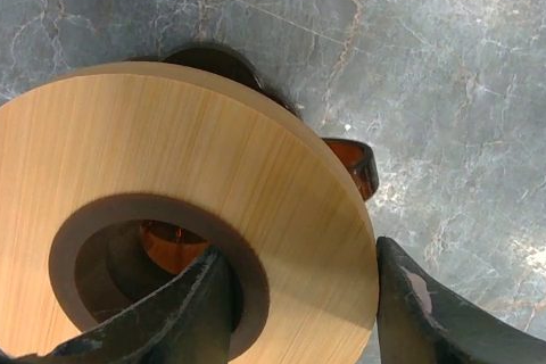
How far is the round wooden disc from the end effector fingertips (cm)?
Roughly 6.2 centimetres
